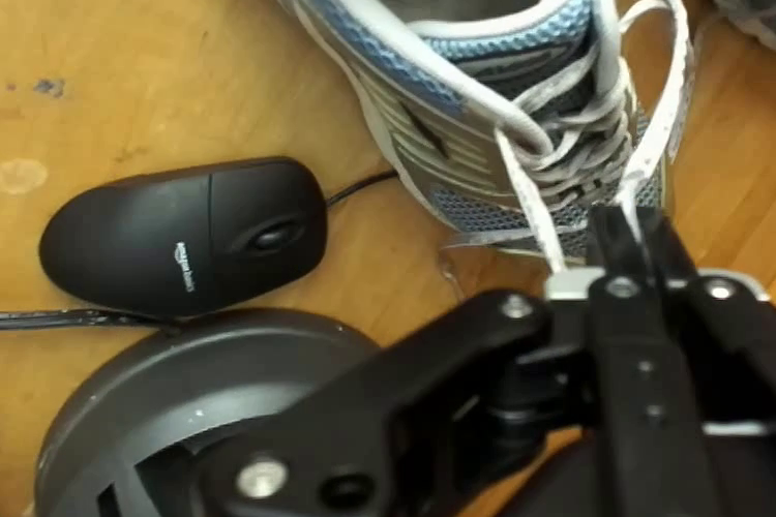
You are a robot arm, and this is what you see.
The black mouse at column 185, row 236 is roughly 5.9 cm across.
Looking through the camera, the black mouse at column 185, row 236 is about 28.4 cm away.
